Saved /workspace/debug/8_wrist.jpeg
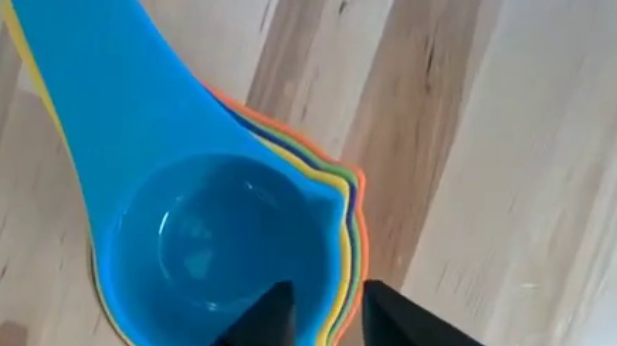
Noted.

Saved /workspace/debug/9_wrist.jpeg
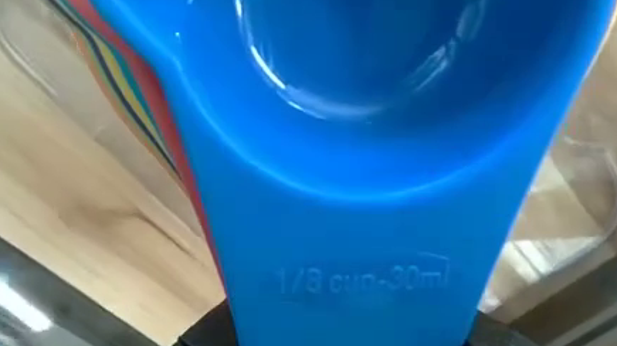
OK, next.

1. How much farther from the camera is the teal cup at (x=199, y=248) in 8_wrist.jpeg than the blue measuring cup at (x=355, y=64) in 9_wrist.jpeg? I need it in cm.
7.0 cm
